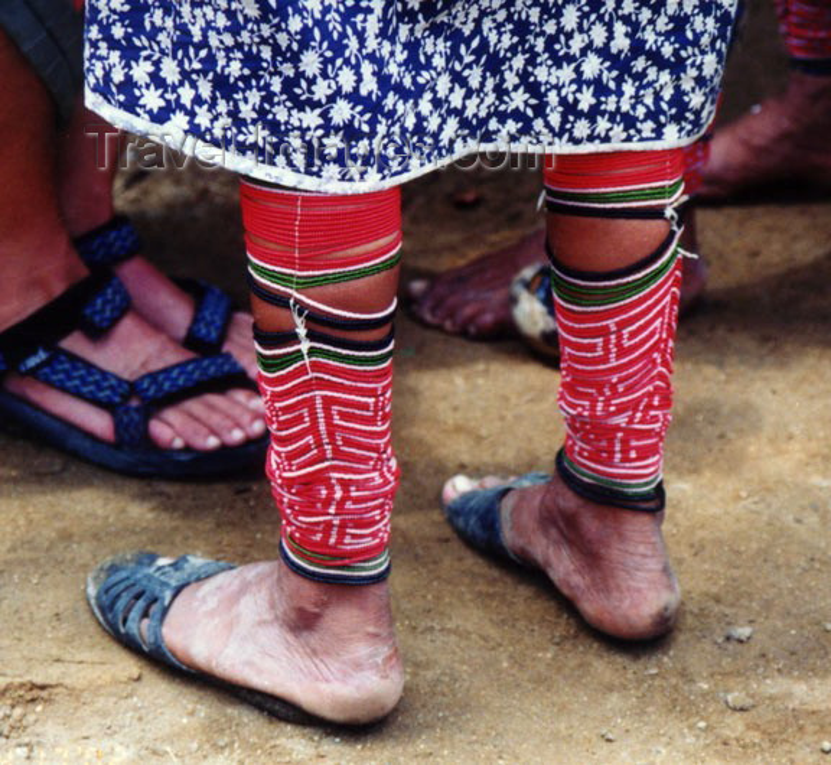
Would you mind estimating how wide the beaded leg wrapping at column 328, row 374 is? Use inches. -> 3.4 inches or so.
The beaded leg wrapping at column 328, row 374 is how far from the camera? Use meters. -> The camera is 1.169 meters from the beaded leg wrapping at column 328, row 374.
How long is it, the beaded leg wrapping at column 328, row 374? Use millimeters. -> I'd put the beaded leg wrapping at column 328, row 374 at 260 millimeters.
